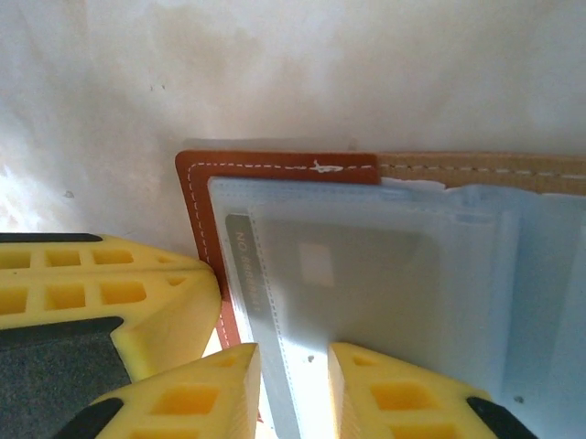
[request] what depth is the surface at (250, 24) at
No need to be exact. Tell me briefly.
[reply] Looking through the camera, the surface at (250, 24) is about 3 in away.
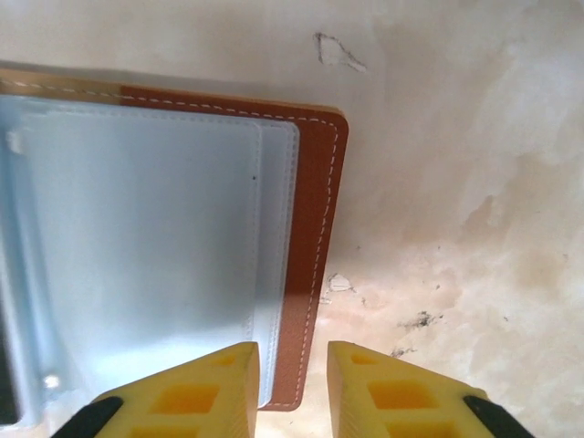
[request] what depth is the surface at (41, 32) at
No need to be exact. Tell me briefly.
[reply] Looking through the camera, the surface at (41, 32) is about 3 in away.
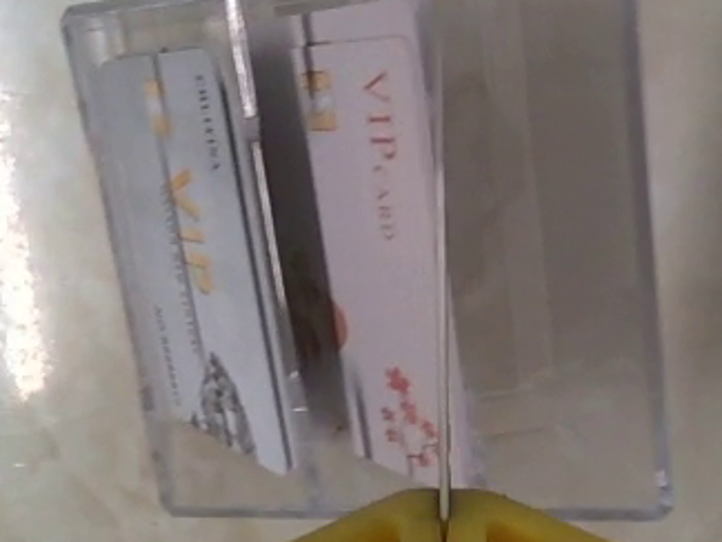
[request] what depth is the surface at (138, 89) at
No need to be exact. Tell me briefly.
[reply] Looking through the camera, the surface at (138, 89) is about 7 in away.
